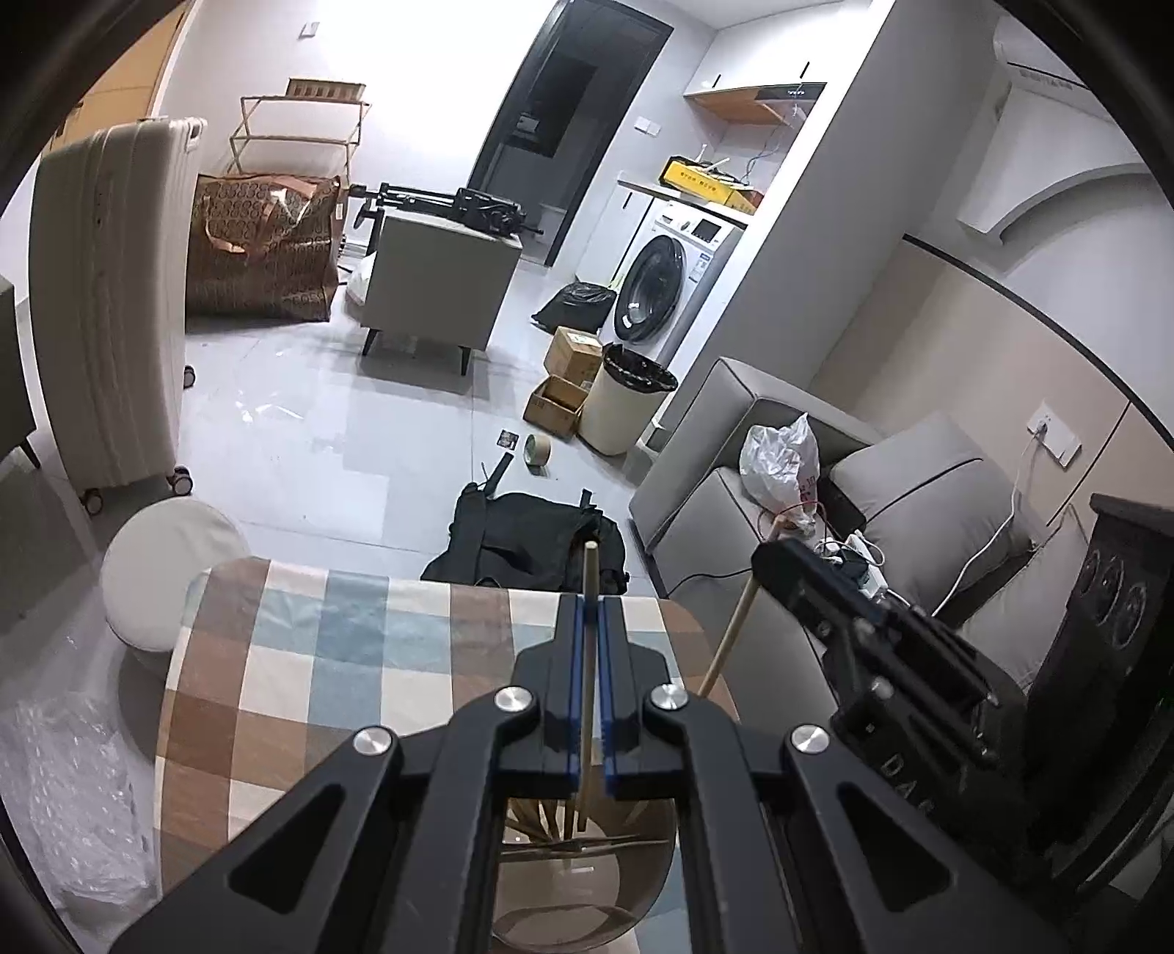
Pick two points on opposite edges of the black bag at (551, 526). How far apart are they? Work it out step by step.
Actual size ≈ 36.0 cm
Endpoints: (453, 519), (619, 532)
Size in pixels = sqrt((619 - 453)^2 + (532 - 519)^2) = 167 px
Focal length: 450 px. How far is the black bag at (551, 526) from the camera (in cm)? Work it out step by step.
Depth = focal length * actual size / size in pixels = 450 * 36.0 / 167 = 97.0 cm
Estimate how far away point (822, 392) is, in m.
1.515
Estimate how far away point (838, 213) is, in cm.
108.6
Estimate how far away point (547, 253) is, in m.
3.018
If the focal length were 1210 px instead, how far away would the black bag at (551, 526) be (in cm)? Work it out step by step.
Depth = focal length * actual size / size in pixels = 1210 * 36.0 / 167 = 260.8 cm
